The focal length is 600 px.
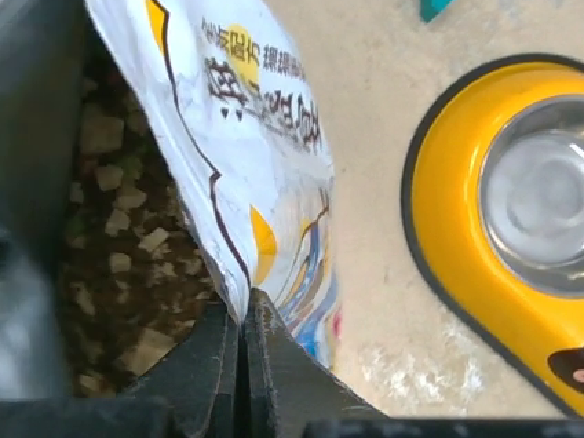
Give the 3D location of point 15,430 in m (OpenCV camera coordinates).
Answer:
(-0.016, 0.012, 0.032)

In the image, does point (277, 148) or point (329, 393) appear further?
point (277, 148)

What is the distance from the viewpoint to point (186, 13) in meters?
0.14

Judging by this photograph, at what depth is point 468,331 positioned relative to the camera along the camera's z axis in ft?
1.50

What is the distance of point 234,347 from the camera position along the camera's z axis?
105 mm

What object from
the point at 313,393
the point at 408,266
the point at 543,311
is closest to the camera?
the point at 313,393

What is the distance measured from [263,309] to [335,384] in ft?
0.14

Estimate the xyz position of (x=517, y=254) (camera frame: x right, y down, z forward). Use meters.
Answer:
(0.161, 0.026, 0.443)

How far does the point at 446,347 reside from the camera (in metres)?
0.45

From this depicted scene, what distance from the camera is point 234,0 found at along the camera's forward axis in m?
0.16

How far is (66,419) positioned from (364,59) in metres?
0.44

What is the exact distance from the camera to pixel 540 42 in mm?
469

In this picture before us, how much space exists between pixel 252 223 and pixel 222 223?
0.01 metres

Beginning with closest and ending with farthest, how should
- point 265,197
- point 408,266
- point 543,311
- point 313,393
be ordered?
point 313,393 < point 265,197 < point 543,311 < point 408,266

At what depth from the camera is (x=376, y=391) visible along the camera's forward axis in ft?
1.46

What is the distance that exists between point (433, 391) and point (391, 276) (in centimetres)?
9.2

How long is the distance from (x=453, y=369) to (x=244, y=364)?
0.39 meters

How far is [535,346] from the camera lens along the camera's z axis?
1.428 feet

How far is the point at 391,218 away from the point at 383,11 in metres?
0.15

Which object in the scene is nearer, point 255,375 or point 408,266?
point 255,375

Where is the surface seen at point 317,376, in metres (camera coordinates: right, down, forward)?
(0.004, 0.024, 0.092)

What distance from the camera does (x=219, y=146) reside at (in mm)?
140
